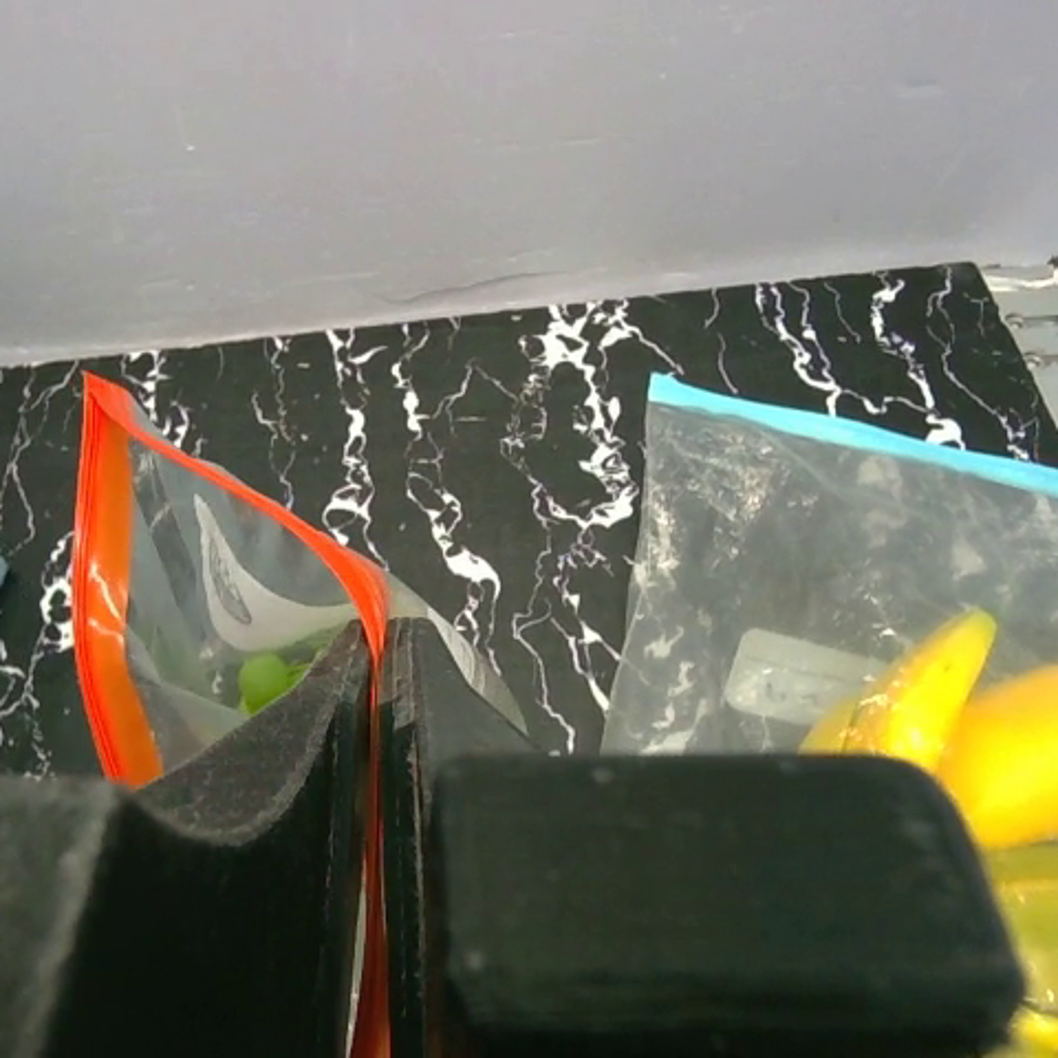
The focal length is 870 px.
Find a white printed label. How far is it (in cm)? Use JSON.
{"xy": [783, 677], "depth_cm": 40.3}
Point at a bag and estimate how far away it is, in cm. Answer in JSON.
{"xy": [851, 585], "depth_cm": 42.3}
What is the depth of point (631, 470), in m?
0.469
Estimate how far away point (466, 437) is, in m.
0.489
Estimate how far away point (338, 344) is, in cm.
53.3
